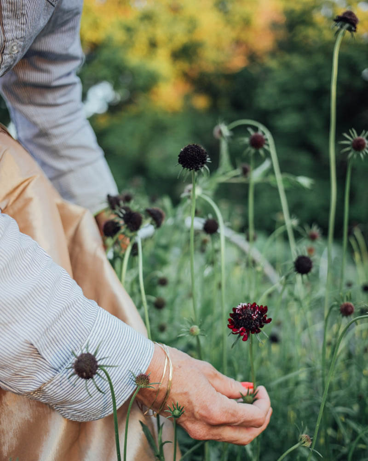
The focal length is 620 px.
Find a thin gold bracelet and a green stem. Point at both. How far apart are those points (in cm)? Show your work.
Thin gold bracelet: pixel (159, 385), depth ≈ 48.8 cm
Green stem: pixel (333, 162), depth ≈ 66.6 cm
Difference in the image plane ≈ 26.5 cm
Depth difference = 66.6 − 48.8 = 17.8 cm
Distance = √(difference in the image plane² + depth difference²) = √(26.5² + 17.8²) = 31.9 cm
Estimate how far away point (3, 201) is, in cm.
53.7
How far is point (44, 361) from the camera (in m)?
0.464
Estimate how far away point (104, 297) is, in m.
0.559
